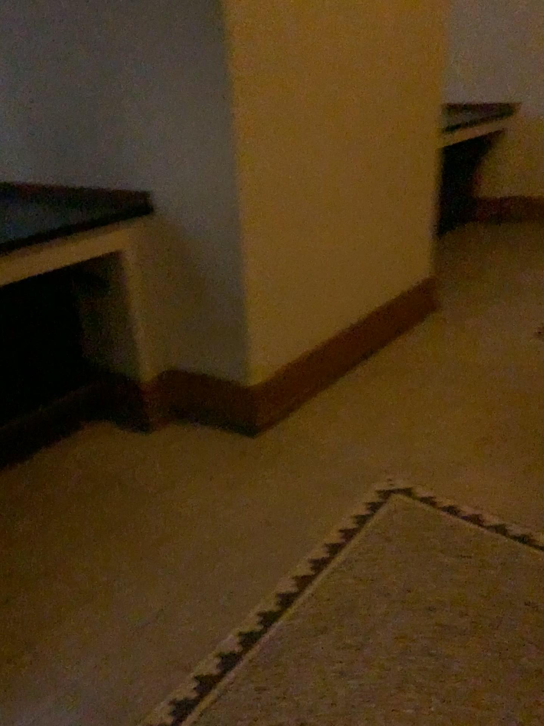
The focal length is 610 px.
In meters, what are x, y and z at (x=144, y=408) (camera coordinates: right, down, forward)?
(-0.53, 0.22, 2.55)

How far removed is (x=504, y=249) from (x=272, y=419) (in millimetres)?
3025

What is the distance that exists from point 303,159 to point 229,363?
849 mm

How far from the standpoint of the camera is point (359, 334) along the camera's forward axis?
9.94 feet

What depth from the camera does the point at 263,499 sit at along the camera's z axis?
211cm

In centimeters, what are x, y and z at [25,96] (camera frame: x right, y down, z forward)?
(-96, -102, 238)

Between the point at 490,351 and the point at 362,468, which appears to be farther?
the point at 490,351

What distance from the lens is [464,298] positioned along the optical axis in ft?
12.3

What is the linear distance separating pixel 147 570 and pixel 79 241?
3.76 ft

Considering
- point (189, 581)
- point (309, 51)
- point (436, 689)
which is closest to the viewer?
point (436, 689)

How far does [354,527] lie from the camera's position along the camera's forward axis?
6.41 ft

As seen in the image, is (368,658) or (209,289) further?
(209,289)

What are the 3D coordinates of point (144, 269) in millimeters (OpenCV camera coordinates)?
(-500, -339, 2398)

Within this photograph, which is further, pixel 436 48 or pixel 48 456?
pixel 436 48

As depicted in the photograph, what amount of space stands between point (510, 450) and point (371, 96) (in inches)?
63.1

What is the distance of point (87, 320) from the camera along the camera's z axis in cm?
249

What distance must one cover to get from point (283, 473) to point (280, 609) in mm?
617

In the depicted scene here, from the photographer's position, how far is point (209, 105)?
2.00 meters

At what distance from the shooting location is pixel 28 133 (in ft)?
8.08

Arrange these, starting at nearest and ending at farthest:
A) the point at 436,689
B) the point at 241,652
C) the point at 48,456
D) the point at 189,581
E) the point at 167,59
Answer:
the point at 436,689, the point at 241,652, the point at 189,581, the point at 167,59, the point at 48,456

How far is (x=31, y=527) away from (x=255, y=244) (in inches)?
49.6

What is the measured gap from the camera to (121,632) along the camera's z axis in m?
1.63

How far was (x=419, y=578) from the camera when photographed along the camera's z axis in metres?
1.75
